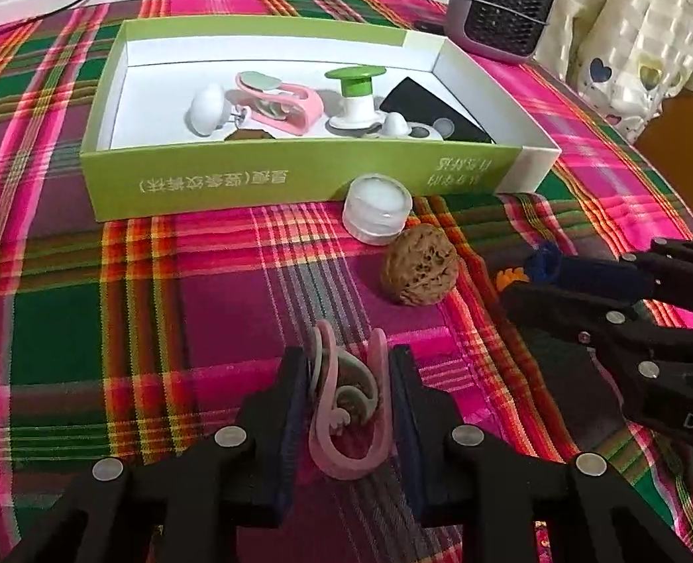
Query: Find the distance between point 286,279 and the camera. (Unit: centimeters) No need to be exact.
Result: 15cm
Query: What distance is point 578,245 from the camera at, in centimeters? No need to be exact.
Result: 21cm
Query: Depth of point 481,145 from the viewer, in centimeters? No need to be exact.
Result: 18cm
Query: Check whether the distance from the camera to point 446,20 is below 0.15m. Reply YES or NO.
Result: NO
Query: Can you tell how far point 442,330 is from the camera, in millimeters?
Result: 155mm
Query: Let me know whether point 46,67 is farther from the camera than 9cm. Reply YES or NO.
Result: YES
